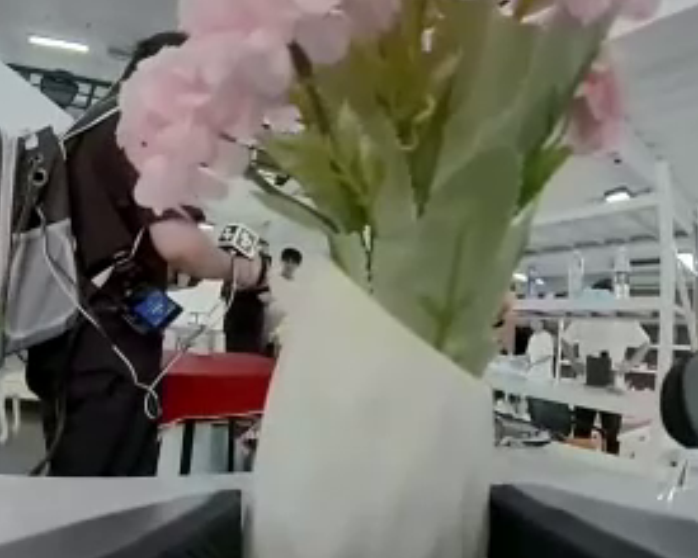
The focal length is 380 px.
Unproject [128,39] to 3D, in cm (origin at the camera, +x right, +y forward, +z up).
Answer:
(-427.9, 632.4, 471.1)

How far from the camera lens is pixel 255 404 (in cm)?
133.2

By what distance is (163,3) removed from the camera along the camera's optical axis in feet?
18.442

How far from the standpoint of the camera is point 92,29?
233.20 inches

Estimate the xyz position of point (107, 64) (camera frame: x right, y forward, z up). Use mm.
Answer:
(-4945, 6722, 4475)

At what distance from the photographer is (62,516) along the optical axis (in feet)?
0.855

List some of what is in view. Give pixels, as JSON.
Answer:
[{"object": "white vase", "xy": [359, 531]}]

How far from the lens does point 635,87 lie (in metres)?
2.023

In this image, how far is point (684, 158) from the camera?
2636 mm

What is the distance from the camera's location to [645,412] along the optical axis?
48.37 inches

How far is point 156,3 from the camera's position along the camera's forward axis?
5618 millimetres
